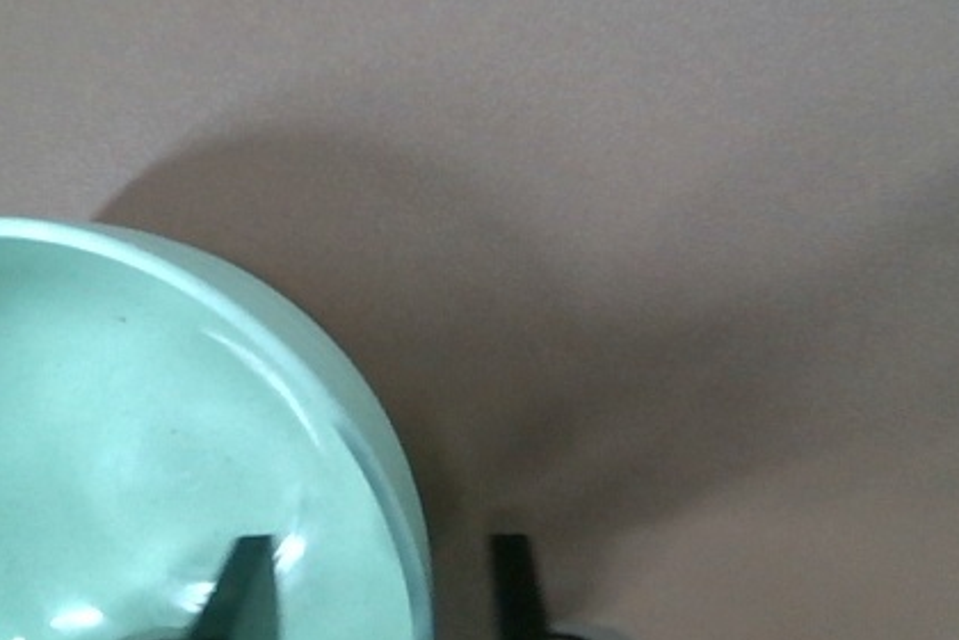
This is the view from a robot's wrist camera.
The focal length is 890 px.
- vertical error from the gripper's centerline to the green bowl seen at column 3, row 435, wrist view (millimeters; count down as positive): -21
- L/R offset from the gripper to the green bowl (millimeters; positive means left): 79
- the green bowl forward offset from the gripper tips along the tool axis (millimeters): 20
